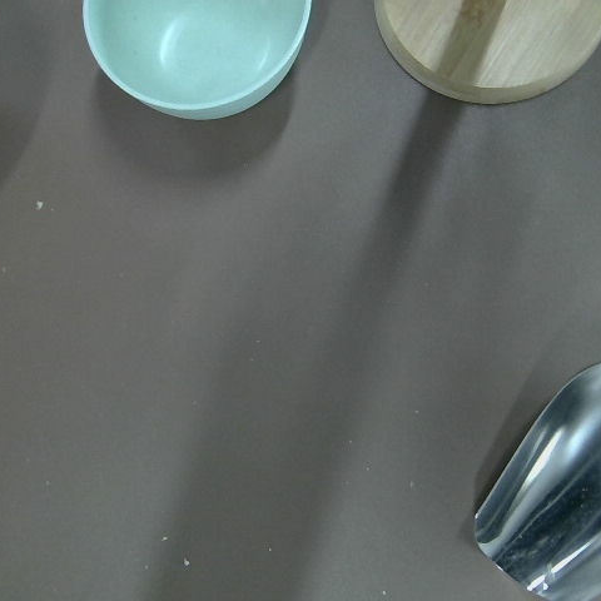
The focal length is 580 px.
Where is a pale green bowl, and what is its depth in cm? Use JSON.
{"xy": [198, 59], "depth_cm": 38.4}
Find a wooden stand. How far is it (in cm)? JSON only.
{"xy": [476, 50], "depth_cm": 36.2}
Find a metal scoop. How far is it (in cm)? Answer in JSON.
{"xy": [590, 500], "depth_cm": 31.8}
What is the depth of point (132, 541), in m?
0.353
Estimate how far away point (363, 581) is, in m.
0.339
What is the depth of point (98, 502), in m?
0.358
